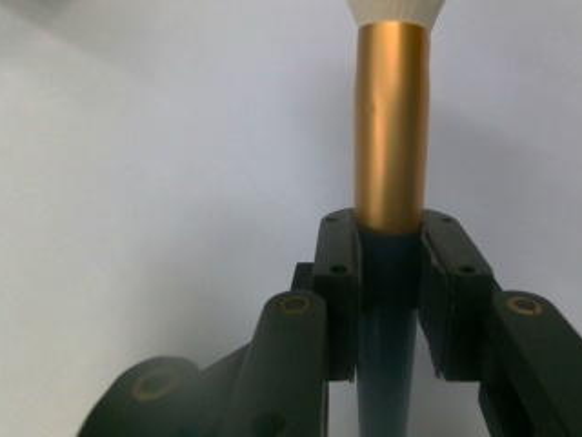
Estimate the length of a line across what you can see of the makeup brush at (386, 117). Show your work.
Actual span ≈ 1.4 cm
Edge pixels: (355, 117), (428, 117)
Span in pixels = 428 - 355 = 73 px
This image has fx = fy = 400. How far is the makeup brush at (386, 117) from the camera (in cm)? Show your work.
Distance from the camera = focal length × actual span / span in pixels = 400 × 1.4 / 73 = 7.7 cm
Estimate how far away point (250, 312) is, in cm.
15.8
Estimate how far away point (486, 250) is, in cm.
15.0
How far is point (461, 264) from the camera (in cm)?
7.3
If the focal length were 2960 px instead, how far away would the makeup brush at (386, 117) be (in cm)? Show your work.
Distance from the camera = focal length × actual span / span in pixels = 2960 × 1.4 / 73 = 56.8 cm
